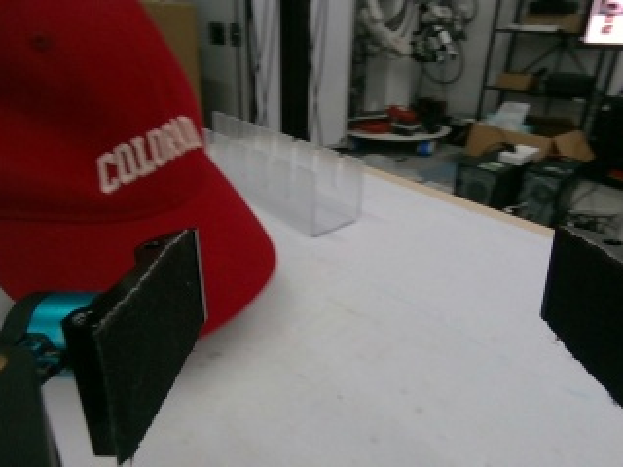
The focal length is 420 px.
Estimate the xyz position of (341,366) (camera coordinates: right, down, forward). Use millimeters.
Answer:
(19, 82, 261)

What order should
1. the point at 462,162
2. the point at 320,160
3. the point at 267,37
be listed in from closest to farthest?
1. the point at 320,160
2. the point at 267,37
3. the point at 462,162

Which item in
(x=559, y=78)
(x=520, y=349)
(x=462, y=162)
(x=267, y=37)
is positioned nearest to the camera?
(x=520, y=349)

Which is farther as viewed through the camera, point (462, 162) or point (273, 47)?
point (462, 162)

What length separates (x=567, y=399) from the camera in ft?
0.78

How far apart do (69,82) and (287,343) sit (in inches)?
7.47

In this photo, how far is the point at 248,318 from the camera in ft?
0.99

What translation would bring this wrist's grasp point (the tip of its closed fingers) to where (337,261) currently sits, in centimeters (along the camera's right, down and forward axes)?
(1.0, 1.9, 26.2)

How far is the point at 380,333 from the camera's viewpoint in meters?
0.29

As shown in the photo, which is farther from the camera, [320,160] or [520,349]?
[320,160]

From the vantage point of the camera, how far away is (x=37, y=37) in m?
0.19

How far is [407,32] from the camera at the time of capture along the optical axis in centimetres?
293.1

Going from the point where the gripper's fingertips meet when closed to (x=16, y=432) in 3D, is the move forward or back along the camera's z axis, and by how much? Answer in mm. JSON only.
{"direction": "back", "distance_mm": 65}

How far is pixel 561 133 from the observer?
244.4 centimetres

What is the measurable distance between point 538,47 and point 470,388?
11.463 ft

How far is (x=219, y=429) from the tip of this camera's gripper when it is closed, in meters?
0.16

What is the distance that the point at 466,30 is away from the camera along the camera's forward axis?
125.60 inches

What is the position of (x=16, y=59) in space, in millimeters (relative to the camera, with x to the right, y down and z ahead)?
(-131, -78, 193)

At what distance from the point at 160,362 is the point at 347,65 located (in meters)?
2.60

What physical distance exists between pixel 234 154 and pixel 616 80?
3.04 metres

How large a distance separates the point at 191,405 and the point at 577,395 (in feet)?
0.72

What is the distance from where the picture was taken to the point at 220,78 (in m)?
2.26

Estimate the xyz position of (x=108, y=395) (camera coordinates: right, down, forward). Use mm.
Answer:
(-30, 24, 63)

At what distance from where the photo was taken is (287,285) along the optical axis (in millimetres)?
340

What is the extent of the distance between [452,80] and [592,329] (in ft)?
12.12

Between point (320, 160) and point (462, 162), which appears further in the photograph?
point (462, 162)

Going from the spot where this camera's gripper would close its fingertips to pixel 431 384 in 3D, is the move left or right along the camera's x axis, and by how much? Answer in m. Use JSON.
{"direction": "right", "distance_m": 0.058}
